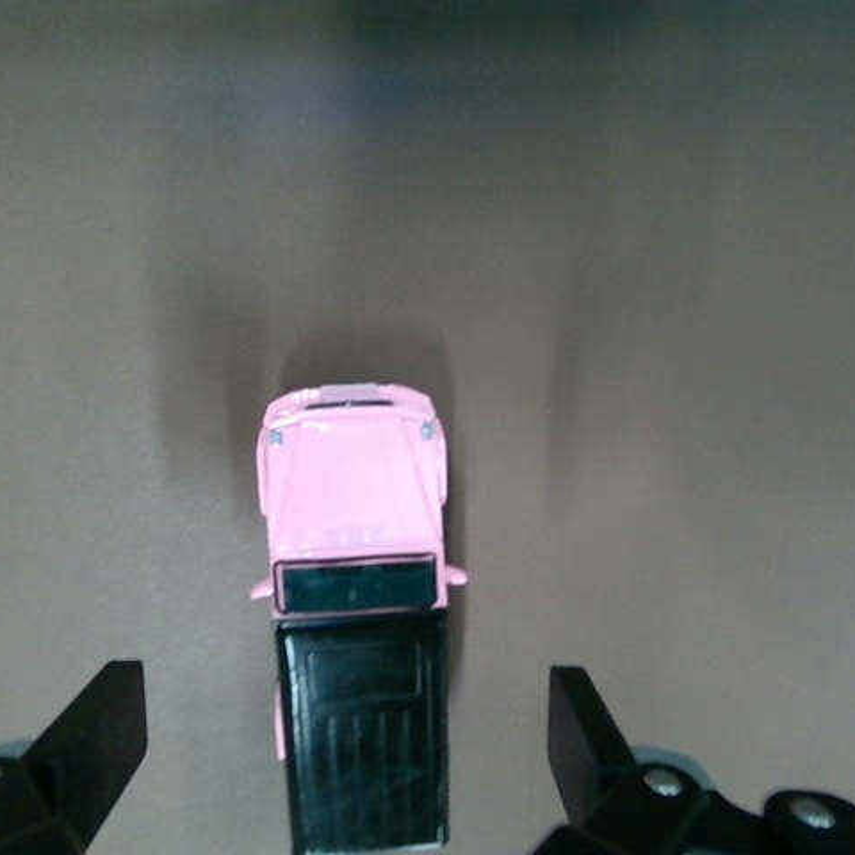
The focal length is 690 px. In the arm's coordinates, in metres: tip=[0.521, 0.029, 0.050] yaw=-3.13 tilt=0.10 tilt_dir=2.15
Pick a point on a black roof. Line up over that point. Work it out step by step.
Black roof: at (362, 738)
Where the gripper would land: (352, 681)
Gap right in the image ≈ 0.002 m
Gap up in the image ≈ -0.014 m
Image right, in the arm's axes = (cos(yaw), sin(yaw)) = (cos(-3.13), sin(-3.13)) = (-1.000, -0.012)
Image up, in the arm's axes = (-sin(yaw), cos(yaw)) = (0.012, -1.000)
Move = gap right × image right + gap up × image up = 0.002 × (-1.000, -0.012) + (-0.014) × (0.012, -1.000) = (-0.002, 0.014) m
Goal = tip + move = (0.521, 0.029) + (-0.002, 0.014) = (0.519, 0.043) m
Distance to move = √((-0.002)² + 0.014²) = 0.014 m
Lined up before the move (within 0.02 m)? 0.014 < 0.02, so yes
